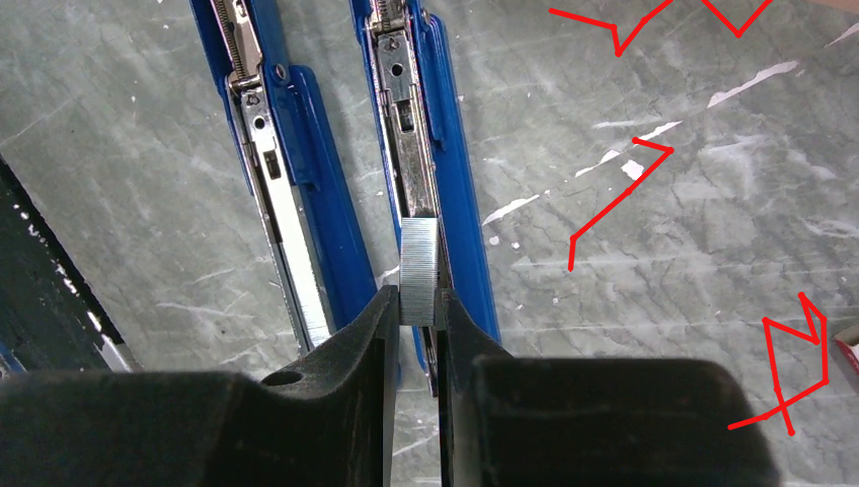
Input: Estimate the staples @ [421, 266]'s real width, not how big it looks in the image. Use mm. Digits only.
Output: 13
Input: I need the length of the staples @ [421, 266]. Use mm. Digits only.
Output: 37
